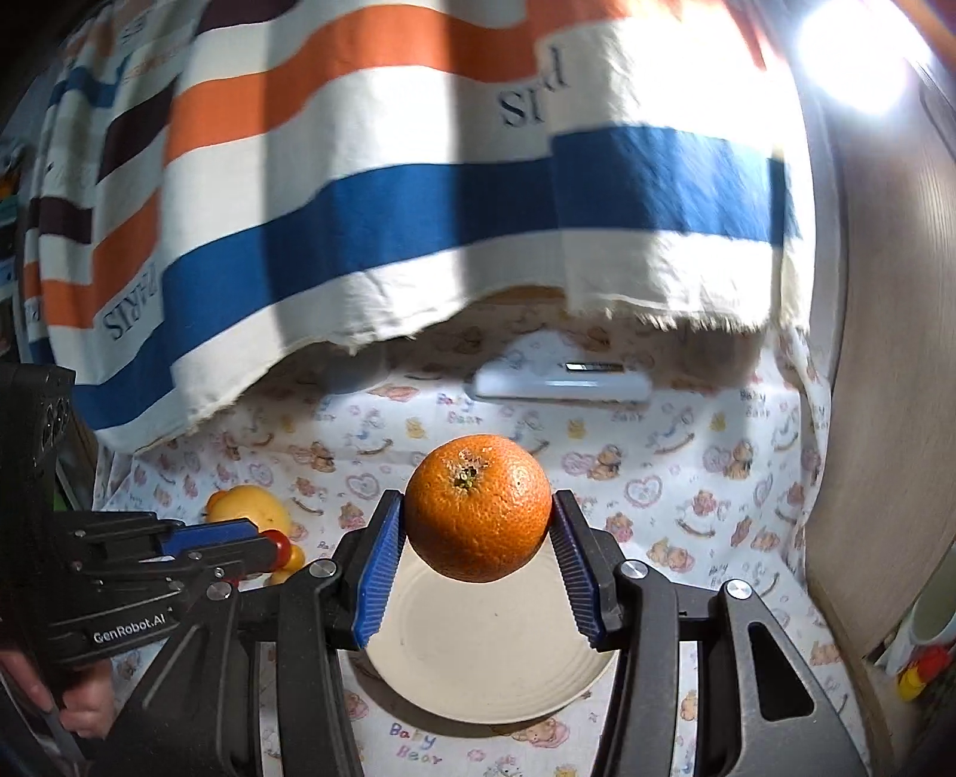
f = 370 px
Question: Can the hand, opened 2.1 cm, get around the orange near (479, 495)? Answer yes or no.
Answer: no

Question: How far is the plate near (489, 654) located from the orange near (479, 495)?
Answer: roughly 19.1 cm

